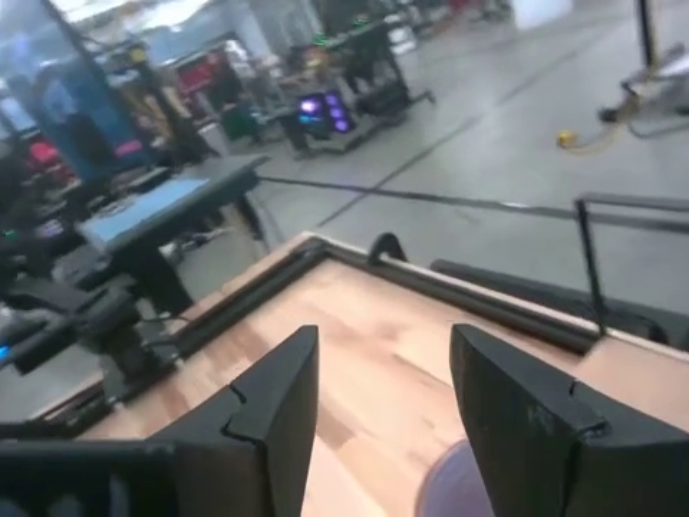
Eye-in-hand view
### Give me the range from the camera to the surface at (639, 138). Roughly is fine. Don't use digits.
two hundred fifty-nine centimetres

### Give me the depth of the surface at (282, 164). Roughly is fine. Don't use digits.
five hundred forty-eight centimetres

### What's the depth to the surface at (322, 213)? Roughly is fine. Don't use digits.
three hundred sixty-five centimetres

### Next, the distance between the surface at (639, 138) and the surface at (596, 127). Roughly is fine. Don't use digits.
thirty-eight centimetres

